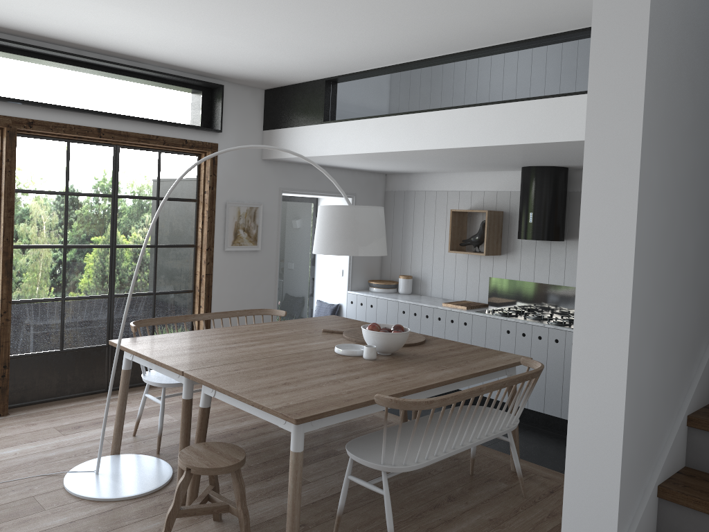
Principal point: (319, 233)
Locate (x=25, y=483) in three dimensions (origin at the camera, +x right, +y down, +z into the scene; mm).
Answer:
(-1686, 1445, 3527)

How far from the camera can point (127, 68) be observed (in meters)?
5.11

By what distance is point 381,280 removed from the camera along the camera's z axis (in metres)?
7.26

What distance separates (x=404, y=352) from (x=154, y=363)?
1.58m

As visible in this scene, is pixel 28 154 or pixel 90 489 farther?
pixel 28 154

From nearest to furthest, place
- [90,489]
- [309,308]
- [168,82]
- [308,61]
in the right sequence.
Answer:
[90,489]
[308,61]
[168,82]
[309,308]

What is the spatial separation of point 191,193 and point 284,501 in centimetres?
317

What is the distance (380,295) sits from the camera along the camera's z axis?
684 cm

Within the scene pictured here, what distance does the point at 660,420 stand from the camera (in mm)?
2125

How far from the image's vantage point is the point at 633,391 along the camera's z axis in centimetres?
193

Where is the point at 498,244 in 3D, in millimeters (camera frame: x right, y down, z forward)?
(1826, 119, 6241)

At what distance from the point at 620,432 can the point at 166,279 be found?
443 cm

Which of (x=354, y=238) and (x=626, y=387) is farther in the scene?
(x=354, y=238)

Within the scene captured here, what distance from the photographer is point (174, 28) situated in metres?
4.16

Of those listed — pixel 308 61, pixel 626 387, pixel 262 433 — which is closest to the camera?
pixel 626 387

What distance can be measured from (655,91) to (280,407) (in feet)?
6.32

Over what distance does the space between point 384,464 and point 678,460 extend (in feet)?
4.03

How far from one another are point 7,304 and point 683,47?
178 inches

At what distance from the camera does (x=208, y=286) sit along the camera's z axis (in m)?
5.79

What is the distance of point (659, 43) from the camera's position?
192 cm

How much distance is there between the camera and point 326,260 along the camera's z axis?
290 inches

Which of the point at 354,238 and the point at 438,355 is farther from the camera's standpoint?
the point at 438,355

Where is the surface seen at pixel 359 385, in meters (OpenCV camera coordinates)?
(0.21, 0.79, 3.17)
